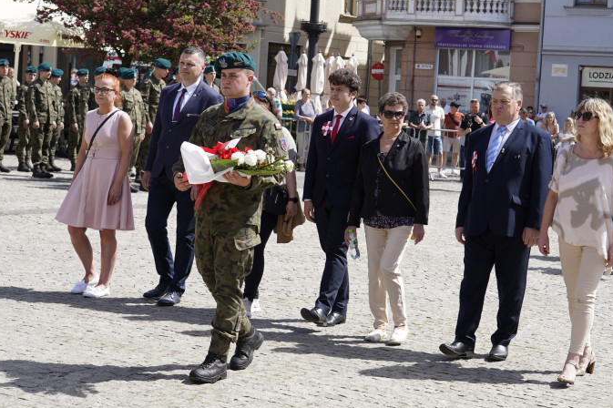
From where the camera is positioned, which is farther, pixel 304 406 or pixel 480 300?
pixel 480 300

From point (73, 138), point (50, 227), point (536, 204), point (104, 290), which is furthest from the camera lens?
point (73, 138)

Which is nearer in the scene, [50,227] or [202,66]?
[202,66]

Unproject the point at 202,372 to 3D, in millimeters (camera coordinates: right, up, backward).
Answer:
(-627, -1022, -6722)

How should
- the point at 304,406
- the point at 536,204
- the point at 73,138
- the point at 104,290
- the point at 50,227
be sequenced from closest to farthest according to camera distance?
the point at 304,406, the point at 536,204, the point at 104,290, the point at 50,227, the point at 73,138

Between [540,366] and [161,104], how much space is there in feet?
12.5

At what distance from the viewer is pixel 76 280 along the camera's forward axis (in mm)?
10195

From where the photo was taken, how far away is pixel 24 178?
2020 centimetres

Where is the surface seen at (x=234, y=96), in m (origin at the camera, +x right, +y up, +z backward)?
(-0.46, 0.68, -7.03)

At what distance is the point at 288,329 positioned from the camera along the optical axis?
8.71m

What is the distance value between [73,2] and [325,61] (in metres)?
11.1

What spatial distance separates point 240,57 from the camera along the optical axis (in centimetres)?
700

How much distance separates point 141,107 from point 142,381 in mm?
9908

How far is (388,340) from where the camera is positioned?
8396 mm

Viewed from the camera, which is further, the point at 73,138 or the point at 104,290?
the point at 73,138

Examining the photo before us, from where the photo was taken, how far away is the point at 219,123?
7.05 meters

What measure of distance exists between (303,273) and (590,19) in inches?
1164

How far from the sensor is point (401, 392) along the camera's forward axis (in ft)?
22.5

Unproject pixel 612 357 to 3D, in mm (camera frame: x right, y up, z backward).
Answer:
(2292, -1149, -8272)

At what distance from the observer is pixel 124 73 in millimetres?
14459

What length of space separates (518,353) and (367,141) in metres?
2.04

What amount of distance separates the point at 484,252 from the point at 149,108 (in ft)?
39.3

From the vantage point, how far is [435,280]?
1159 cm
